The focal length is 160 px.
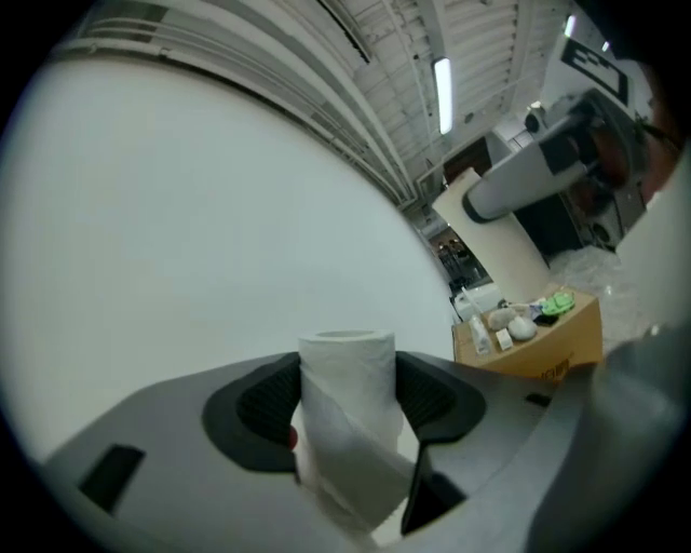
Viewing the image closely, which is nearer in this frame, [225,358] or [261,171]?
[225,358]

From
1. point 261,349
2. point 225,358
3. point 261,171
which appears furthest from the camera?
point 261,171

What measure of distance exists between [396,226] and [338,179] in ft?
2.706

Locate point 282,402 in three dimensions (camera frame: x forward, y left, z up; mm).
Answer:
(65, 31, -63)

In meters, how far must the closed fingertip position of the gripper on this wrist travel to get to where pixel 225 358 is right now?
0.131

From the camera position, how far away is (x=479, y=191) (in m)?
0.074

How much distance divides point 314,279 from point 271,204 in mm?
177

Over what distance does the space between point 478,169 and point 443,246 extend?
2.156m

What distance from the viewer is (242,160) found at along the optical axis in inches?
11.35

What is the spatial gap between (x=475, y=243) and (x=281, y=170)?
0.493m

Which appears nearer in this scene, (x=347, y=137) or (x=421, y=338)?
(x=421, y=338)

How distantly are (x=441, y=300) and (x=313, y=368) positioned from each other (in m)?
1.439

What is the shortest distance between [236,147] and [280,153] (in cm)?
18.8

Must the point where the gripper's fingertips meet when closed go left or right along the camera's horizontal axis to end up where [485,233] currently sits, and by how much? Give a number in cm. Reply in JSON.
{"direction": "right", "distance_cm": 8.4}

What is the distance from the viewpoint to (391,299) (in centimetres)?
50.0

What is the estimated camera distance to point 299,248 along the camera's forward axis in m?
0.296

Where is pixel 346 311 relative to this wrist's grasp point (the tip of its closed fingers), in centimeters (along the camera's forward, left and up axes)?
(19.5, 0.7, -1.5)

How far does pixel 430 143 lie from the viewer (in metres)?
1.968

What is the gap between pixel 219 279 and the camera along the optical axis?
0.162m

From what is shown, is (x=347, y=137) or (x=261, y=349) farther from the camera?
(x=347, y=137)

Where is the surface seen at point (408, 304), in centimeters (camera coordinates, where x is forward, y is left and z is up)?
(60.0, -24.4, -11.0)

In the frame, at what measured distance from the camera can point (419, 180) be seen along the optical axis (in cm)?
268.9

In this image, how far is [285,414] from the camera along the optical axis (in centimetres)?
6.6

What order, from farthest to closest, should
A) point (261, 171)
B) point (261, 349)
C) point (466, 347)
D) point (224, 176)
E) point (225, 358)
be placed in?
point (466, 347)
point (261, 171)
point (224, 176)
point (261, 349)
point (225, 358)

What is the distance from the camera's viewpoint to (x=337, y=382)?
72 mm

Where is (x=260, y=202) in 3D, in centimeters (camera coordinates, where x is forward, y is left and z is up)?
(27.5, 16.2, 14.0)

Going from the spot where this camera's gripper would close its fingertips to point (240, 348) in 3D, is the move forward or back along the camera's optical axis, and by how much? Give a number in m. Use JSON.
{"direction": "forward", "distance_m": 0.034}
